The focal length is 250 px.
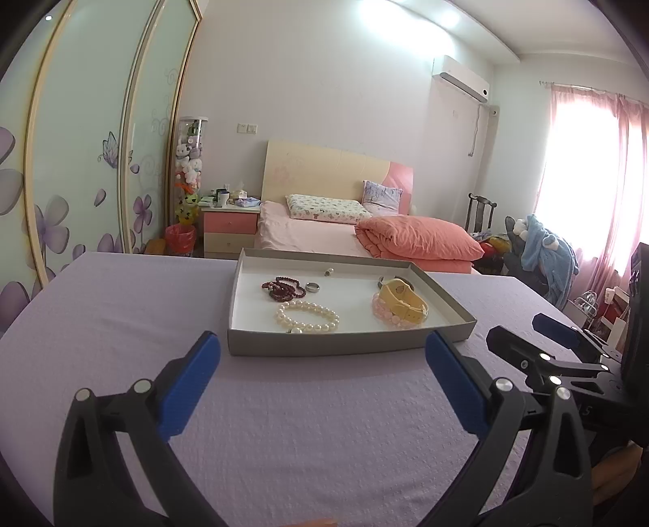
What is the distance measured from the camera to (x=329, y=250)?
1.388 m

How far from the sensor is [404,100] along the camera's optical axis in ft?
6.748

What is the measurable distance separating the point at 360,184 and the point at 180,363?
236.1 cm

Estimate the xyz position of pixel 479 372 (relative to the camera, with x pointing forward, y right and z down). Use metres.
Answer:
(0.070, 0.056, 0.038)

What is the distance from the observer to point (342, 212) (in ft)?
6.221

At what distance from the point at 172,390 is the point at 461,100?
3.389 metres

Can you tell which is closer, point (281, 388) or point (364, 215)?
point (281, 388)

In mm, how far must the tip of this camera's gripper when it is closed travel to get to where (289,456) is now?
114

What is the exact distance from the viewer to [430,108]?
2150mm

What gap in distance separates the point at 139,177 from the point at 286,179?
4.027 ft

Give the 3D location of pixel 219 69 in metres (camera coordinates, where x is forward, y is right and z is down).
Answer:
(1.524, -0.908, -1.704)

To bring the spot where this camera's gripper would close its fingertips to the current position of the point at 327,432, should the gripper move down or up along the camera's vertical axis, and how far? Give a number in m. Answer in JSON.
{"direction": "down", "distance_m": 0.103}

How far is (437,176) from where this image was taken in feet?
8.279

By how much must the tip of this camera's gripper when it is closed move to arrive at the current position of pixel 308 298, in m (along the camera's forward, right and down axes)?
(0.223, -0.022, 0.013)

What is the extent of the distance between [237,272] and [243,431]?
0.716 ft

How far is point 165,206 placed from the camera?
1843 millimetres

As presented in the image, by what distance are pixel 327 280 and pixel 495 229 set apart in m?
2.908

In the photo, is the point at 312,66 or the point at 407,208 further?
the point at 407,208

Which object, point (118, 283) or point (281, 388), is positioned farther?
point (118, 283)

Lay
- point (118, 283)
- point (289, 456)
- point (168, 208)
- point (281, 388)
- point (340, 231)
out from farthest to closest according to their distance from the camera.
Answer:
1. point (168, 208)
2. point (340, 231)
3. point (118, 283)
4. point (281, 388)
5. point (289, 456)

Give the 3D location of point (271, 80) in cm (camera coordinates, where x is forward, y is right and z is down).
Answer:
(170.8, -45.1, -161.1)

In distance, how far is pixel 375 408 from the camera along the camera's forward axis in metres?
0.200

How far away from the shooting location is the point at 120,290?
0.271m

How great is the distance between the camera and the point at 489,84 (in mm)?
2004

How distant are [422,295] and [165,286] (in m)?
0.423

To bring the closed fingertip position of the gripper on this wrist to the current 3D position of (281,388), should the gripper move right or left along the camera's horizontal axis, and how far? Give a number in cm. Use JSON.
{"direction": "left", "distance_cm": 3.8}

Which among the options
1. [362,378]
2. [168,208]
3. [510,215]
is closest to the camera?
[362,378]
